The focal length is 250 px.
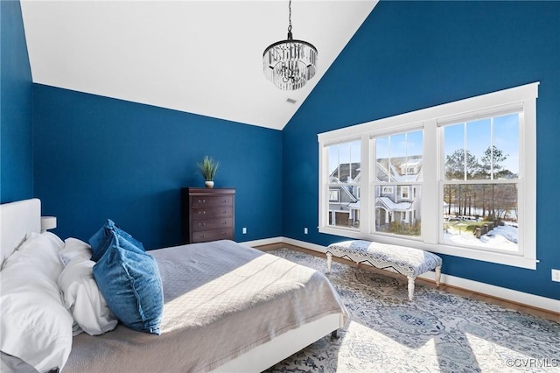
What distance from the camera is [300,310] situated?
1.69 meters

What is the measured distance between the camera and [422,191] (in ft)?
11.2

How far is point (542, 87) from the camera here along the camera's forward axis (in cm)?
249

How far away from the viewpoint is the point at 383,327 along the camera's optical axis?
2174mm

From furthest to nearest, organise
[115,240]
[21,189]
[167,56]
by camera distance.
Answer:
[167,56] → [21,189] → [115,240]

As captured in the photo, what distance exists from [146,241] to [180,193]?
0.92 metres

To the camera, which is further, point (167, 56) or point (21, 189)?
point (167, 56)

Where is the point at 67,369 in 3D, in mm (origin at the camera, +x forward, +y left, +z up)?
(948, 802, -689)

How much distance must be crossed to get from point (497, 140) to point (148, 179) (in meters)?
4.78

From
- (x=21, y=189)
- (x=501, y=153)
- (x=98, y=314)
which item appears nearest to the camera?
(x=98, y=314)

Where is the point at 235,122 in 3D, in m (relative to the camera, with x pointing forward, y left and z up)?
(4.98, 0.88, 1.28)

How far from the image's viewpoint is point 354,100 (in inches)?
163

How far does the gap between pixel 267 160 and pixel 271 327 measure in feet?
13.6

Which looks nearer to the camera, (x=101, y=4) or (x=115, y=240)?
(x=115, y=240)

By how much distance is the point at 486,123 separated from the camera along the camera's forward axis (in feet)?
9.63

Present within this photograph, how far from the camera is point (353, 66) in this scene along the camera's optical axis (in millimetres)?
4156

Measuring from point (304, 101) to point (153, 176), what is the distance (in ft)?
10.3

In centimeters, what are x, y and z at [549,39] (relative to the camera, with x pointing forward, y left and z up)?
(244, -262, 143)

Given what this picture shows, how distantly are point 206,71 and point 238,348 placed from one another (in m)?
3.76

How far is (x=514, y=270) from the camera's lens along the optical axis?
265cm

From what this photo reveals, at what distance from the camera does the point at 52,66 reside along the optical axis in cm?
313

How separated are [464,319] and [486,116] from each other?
2.20 metres
